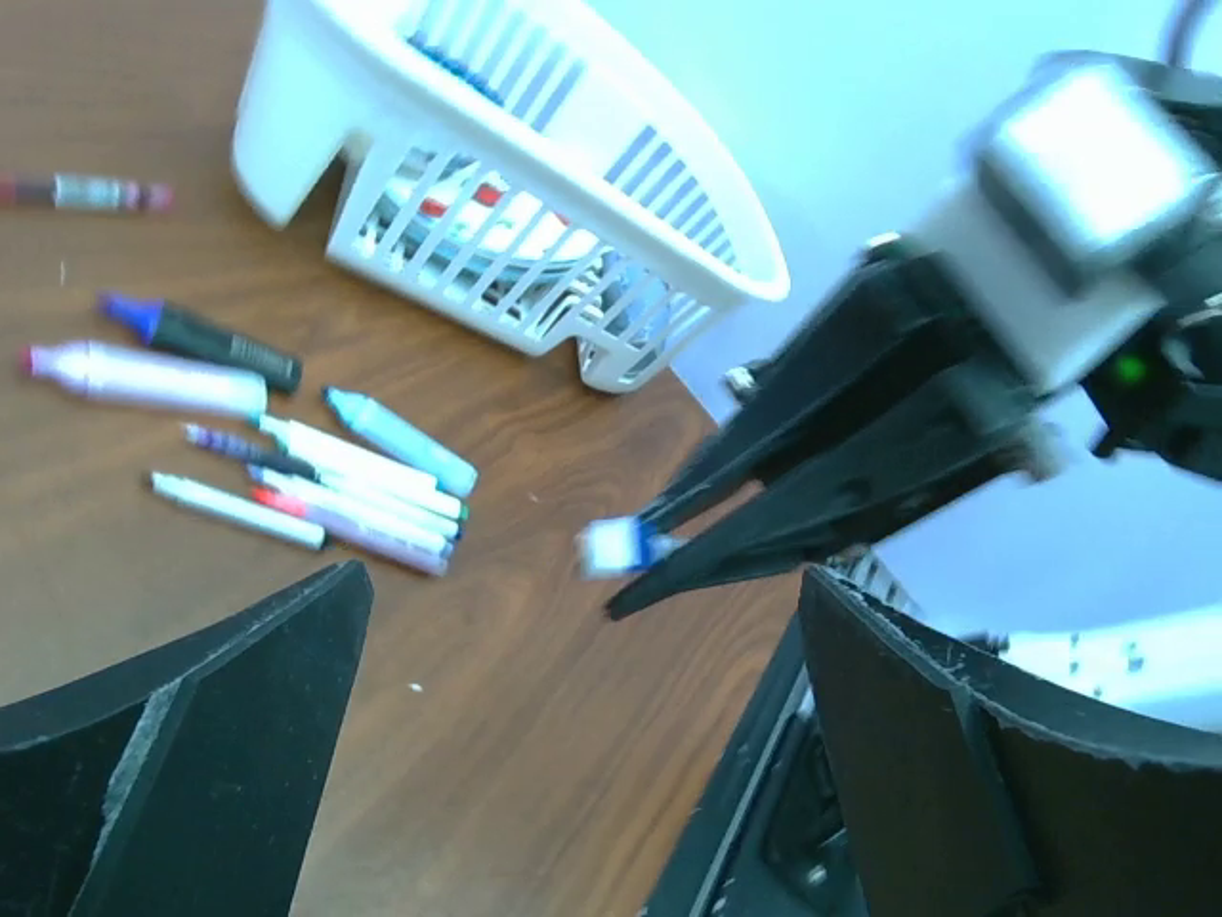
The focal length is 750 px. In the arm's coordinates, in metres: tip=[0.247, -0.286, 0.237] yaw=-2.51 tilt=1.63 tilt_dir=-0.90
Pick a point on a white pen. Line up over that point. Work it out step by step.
White pen: pixel (184, 491)
Spot straight below the gripper: (231, 882)
Offset right in the picture ≈ -0.077 m
Offset up in the picture ≈ 0.147 m
Picture right, in the arm's axes = (cos(yaw), sin(yaw)) = (cos(-2.51), sin(-2.51)) = (-0.807, -0.590)
Picture up, in the arm's axes = (-sin(yaw), cos(yaw)) = (0.590, -0.807)
Move = offset right * picture right + offset up * picture up = -0.077 * (-0.807, -0.590) + 0.147 * (0.590, -0.807) = (0.149, -0.073) m
New position = tip + move = (0.247, -0.286) + (0.149, -0.073) = (0.396, -0.359) m
Distance to move = sqrt(0.149^2 + (-0.073)^2) = 0.166 m
Lined up before the move (within 0.02 m)? 0.166 >= 0.02, so no
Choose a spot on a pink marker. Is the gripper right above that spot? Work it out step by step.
Pink marker: pixel (100, 371)
Spot straight below the gripper: (231, 882)
Offset right in the picture ≈ -0.132 m
Offset up in the picture ≈ 0.184 m
Picture right, in the arm's axes = (cos(yaw), sin(yaw)) = (cos(-2.51), sin(-2.51)) = (-0.807, -0.590)
Picture up, in the arm's axes = (-sin(yaw), cos(yaw)) = (0.590, -0.807)
Move = offset right * picture right + offset up * picture up = -0.132 * (-0.807, -0.590) + 0.184 * (0.590, -0.807) = (0.215, -0.071) m
New position = tip + move = (0.247, -0.286) + (0.215, -0.071) = (0.462, -0.357) m
Distance to move = sqrt(0.215^2 + (-0.071)^2) = 0.226 m
Lined up (within 0.02 m)? 0.226 >= 0.02, so no
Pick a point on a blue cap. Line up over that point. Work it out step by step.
Blue cap: pixel (138, 314)
Spot straight below the gripper: (231, 882)
Offset right in the picture ≈ -0.133 m
Offset up in the picture ≈ 0.228 m
Picture right, in the arm's axes = (cos(yaw), sin(yaw)) = (cos(-2.51), sin(-2.51)) = (-0.807, -0.590)
Picture up, in the arm's axes = (-sin(yaw), cos(yaw)) = (0.590, -0.807)
Move = offset right * picture right + offset up * picture up = -0.133 * (-0.807, -0.590) + 0.228 * (0.590, -0.807) = (0.242, -0.106) m
New position = tip + move = (0.247, -0.286) + (0.242, -0.106) = (0.489, -0.392) m
Distance to move = sqrt(0.242^2 + (-0.106)^2) = 0.264 m
Lined up before the move (within 0.02 m)? 0.264 >= 0.02, so no
